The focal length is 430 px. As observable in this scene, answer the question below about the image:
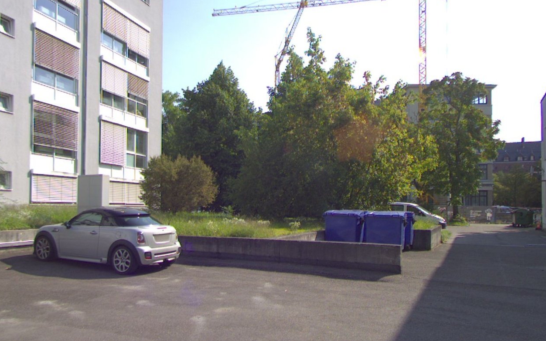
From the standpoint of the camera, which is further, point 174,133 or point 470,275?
point 174,133

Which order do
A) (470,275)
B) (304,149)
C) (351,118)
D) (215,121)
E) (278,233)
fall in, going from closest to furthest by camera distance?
(470,275) < (278,233) < (351,118) < (304,149) < (215,121)

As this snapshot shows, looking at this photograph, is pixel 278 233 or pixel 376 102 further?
pixel 376 102

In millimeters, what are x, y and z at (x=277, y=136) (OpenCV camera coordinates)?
(172, -1462, 19615)

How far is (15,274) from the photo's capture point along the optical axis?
813 cm

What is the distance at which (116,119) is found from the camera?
76.3ft

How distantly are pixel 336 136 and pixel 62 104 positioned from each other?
41.3 feet

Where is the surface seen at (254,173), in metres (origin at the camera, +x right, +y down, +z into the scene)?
(-0.86, 0.14, 19.05)

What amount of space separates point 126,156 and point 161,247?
16210 mm

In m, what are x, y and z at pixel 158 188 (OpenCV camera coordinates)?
(-5.68, 0.84, 21.12)

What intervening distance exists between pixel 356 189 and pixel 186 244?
11848 mm

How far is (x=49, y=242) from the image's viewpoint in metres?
9.72

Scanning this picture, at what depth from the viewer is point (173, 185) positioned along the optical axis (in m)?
20.8

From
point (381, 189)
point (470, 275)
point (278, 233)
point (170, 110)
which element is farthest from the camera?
point (170, 110)

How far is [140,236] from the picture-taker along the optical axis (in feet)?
29.0

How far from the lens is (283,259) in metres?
10.1

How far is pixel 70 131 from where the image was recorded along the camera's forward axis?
2083cm

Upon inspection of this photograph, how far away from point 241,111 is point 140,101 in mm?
12495

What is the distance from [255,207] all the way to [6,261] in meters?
12.2

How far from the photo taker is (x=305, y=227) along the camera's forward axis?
49.0 feet

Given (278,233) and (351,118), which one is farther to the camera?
(351,118)

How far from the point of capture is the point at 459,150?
140 ft

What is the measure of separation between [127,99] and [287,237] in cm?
2116
